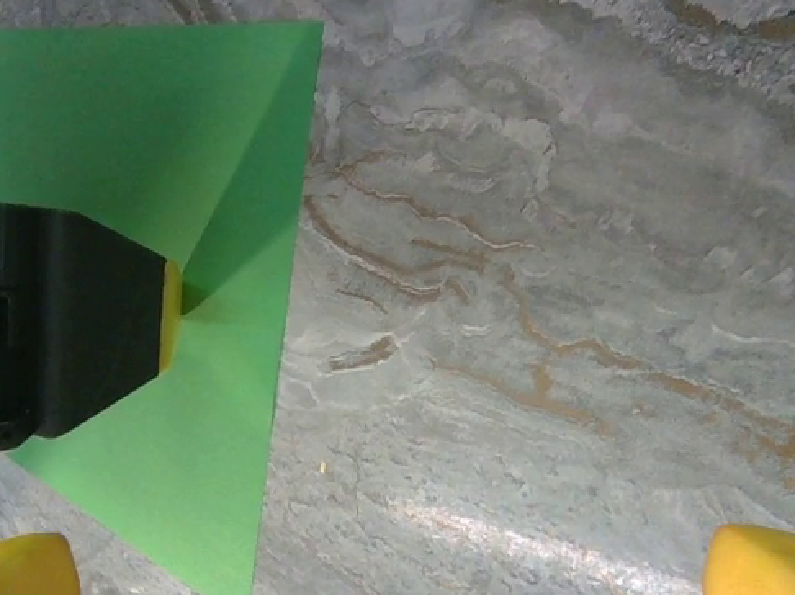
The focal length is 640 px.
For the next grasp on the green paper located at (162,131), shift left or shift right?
Left

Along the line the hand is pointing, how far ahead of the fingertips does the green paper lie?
0.159m

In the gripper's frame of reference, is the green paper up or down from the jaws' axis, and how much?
Up by 0.037m

